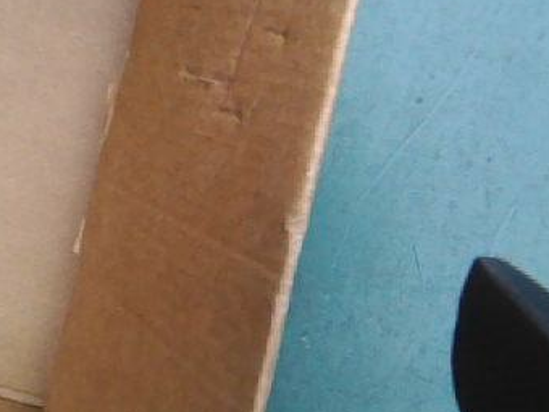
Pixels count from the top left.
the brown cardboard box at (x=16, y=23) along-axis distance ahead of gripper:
0.173 metres.
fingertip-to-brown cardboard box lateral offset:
0.067 metres left.
